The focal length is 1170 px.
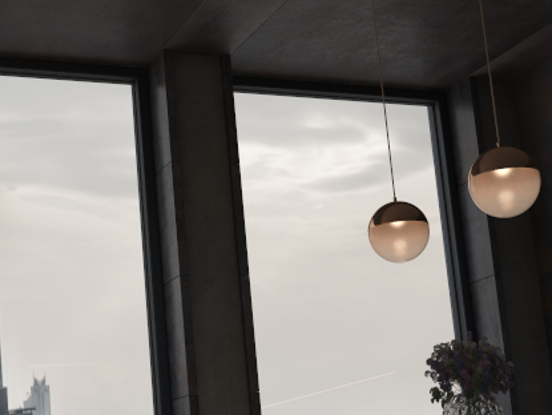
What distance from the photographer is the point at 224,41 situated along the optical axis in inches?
242

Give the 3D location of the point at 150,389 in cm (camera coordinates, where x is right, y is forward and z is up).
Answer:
(-64, 597, -93)

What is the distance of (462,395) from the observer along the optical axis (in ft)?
13.2

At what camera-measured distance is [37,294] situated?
586cm

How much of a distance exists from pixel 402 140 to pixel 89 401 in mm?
2477

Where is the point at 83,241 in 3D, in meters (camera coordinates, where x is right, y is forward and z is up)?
(-0.99, 6.03, -0.18)

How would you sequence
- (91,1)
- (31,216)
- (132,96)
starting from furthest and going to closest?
(132,96)
(31,216)
(91,1)

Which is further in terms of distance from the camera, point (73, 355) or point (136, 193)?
point (136, 193)

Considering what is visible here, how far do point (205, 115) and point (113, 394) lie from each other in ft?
5.01

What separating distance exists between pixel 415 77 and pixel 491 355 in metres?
3.17

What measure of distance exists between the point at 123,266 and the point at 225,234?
556 millimetres

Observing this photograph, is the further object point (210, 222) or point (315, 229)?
point (315, 229)

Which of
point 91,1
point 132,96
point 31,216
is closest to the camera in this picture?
point 91,1

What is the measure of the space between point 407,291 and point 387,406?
69cm

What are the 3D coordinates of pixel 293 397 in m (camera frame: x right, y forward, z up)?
(0.09, 6.29, -1.02)

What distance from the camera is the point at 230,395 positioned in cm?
585

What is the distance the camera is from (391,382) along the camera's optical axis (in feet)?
21.5

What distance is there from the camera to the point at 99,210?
6.11 meters

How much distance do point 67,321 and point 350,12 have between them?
6.88 ft

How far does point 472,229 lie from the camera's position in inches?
271

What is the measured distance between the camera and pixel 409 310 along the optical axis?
6739mm

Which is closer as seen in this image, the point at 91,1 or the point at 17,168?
the point at 91,1

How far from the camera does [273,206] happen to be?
654cm
